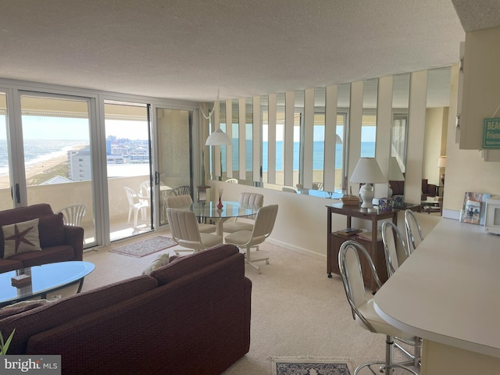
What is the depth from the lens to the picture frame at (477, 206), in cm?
320.3
